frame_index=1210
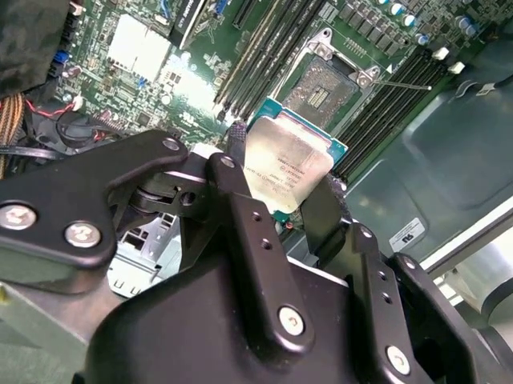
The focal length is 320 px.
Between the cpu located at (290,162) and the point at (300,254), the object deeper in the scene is the point at (300,254).
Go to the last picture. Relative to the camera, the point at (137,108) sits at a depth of 313 mm.
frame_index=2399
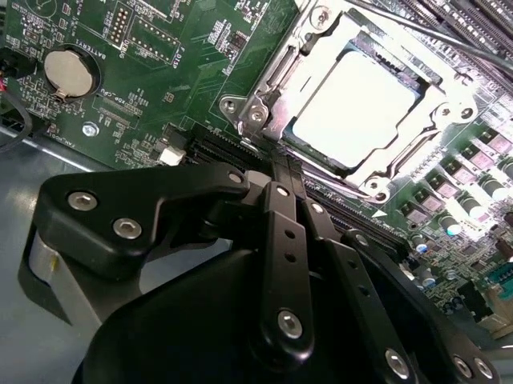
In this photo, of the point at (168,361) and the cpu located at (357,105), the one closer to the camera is the point at (168,361).
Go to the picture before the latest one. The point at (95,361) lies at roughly 51 mm from the camera.
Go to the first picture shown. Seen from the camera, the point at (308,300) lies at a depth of 80 mm.
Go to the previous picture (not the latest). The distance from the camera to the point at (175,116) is 316 mm.
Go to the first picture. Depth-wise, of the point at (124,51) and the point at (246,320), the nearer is the point at (246,320).
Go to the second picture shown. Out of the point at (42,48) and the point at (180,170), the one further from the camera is the point at (42,48).
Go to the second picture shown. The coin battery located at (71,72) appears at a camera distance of 134 mm.
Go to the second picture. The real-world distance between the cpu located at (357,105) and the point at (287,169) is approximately 41 mm.
